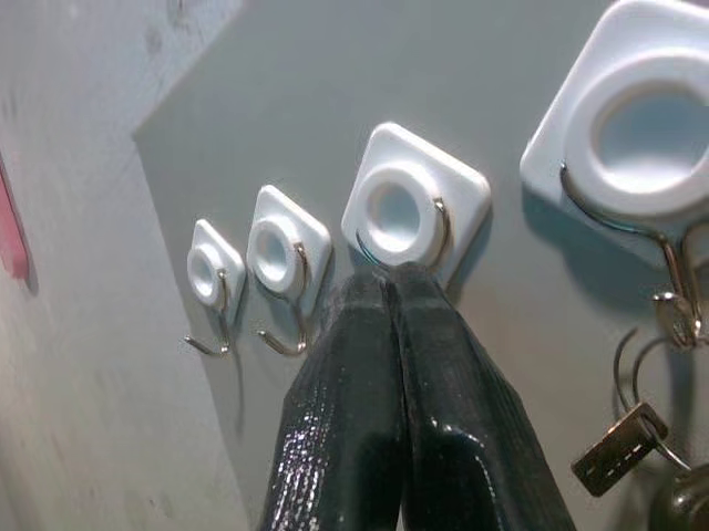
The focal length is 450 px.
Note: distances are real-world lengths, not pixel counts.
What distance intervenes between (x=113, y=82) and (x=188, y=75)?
8.9 centimetres

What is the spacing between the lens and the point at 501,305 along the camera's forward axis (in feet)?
0.410

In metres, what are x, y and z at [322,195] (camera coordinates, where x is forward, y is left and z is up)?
(0.164, 0.011, 0.023)

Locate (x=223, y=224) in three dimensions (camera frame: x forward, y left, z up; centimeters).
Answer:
(21.6, 6.1, 1.7)

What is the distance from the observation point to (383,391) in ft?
0.202

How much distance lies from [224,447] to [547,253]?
9.69 inches

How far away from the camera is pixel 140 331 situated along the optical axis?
344 millimetres

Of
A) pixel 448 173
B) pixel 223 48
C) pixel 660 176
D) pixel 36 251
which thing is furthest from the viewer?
pixel 36 251

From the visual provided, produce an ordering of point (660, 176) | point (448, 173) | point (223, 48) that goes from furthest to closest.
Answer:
point (223, 48)
point (448, 173)
point (660, 176)

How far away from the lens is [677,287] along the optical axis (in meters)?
0.093

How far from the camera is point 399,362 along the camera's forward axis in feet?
0.226

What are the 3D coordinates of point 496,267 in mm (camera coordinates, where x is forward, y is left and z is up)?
(124, -39, -2)

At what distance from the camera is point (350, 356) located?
6.6 cm

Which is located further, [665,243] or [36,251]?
[36,251]

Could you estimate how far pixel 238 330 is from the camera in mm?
237

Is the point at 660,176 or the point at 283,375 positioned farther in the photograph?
the point at 283,375

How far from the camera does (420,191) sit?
0.127 m

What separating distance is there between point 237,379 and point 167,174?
11.9 centimetres

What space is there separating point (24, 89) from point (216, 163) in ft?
0.987

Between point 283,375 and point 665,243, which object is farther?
point 283,375

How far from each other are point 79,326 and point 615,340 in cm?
48.8

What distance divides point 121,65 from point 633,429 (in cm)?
29.3

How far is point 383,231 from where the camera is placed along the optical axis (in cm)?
14.0
